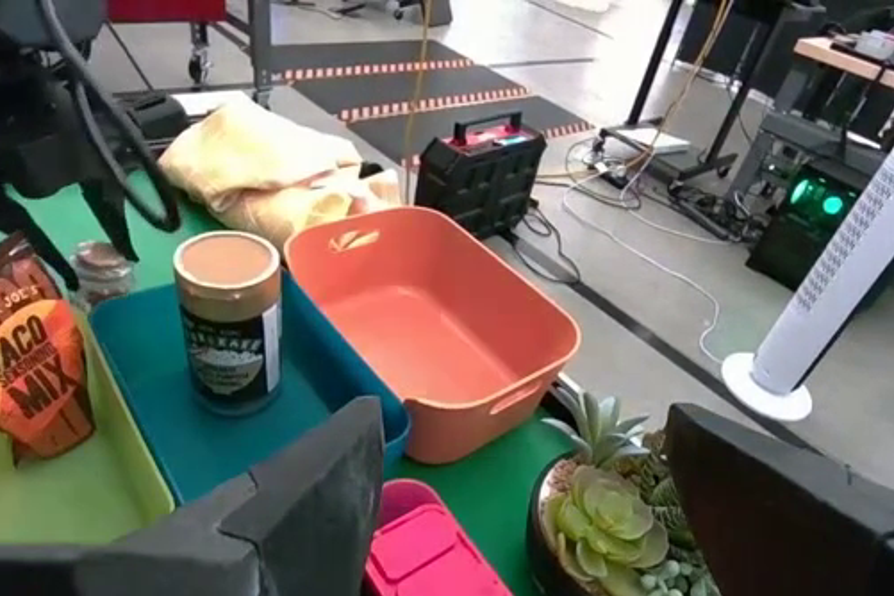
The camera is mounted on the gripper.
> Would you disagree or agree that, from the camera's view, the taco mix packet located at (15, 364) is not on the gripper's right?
Agree
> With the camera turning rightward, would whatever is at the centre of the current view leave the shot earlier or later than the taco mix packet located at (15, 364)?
Later
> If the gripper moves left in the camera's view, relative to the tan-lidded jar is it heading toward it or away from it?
Toward it
